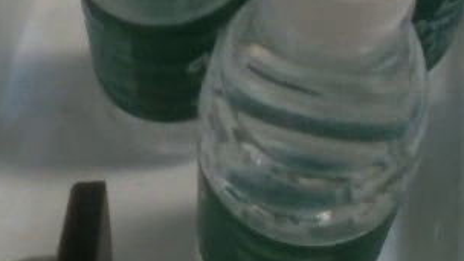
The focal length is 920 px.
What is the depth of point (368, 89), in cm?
20.7
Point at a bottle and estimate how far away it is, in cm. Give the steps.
Location: (309, 138)
Edge pixels: (199, 101), (424, 107)
Size in pixels = √((424 - 199)² + (107 - 101)²) = 225 px
Actual size ≈ 5.5 cm
Depth = focal length × actual size / size in pixels = 920 × 5.5 / 225 = 22.5 cm
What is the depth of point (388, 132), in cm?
21.3
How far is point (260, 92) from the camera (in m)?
0.21
